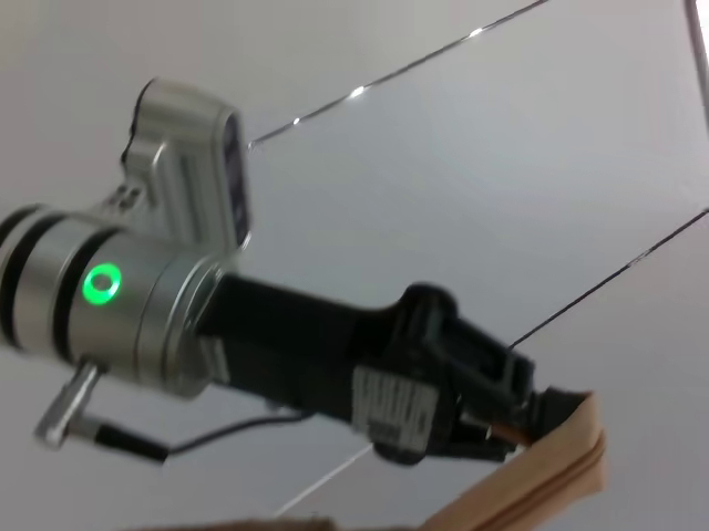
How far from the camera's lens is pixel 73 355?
1.100 feet

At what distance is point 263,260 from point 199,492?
0.278m

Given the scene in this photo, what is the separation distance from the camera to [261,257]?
749 mm

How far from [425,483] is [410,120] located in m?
0.430

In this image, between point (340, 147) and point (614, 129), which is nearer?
point (340, 147)

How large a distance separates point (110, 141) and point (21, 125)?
0.254 feet

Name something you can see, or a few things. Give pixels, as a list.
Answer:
- bag (559,458)

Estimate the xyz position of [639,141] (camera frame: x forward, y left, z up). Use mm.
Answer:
(933, -382, 174)

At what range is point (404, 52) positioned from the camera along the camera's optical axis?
0.768m

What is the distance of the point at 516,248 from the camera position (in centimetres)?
88.6

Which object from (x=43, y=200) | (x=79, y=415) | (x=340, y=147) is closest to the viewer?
(x=79, y=415)

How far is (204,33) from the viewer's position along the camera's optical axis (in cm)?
67.9

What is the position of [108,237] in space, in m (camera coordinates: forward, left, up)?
(0.340, 0.128, 0.015)

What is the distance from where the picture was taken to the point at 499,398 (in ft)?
0.985

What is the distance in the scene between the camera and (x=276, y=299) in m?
0.332

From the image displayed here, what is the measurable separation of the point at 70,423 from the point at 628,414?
0.716m

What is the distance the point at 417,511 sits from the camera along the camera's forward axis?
77.1 cm

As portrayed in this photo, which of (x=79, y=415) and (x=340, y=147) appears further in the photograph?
(x=340, y=147)
